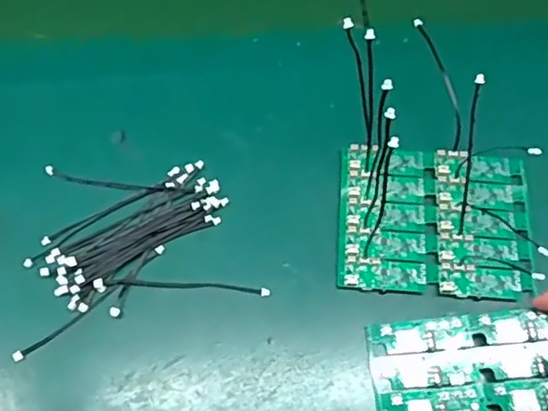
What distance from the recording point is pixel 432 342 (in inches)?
16.66

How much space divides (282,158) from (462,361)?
21.1 cm

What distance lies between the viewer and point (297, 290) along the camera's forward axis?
0.445 metres

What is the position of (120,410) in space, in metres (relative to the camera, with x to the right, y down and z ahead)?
(-0.106, 0.143, 0.412)

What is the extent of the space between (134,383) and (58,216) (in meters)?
0.146

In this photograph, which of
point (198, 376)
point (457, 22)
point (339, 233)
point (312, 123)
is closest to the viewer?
point (198, 376)

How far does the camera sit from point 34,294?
0.440 m

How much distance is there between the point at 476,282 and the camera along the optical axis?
1.447 feet

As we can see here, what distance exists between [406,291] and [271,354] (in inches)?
4.35

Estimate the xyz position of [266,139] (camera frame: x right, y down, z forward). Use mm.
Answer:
(-6, -56, 505)

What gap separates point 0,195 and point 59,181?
4.7 cm

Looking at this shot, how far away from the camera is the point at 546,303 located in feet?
1.343

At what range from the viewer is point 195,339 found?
43.0cm

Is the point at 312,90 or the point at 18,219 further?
the point at 312,90

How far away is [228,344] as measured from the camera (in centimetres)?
42.8

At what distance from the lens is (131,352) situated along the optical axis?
427 mm

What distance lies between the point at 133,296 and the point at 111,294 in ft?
0.055

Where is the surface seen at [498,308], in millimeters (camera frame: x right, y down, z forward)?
(163, 75, 431)

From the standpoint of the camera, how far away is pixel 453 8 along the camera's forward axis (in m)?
0.588

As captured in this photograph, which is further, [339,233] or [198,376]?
[339,233]

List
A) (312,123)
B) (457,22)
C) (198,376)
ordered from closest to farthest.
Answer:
(198,376) < (312,123) < (457,22)

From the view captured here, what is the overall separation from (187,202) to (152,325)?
3.91 inches
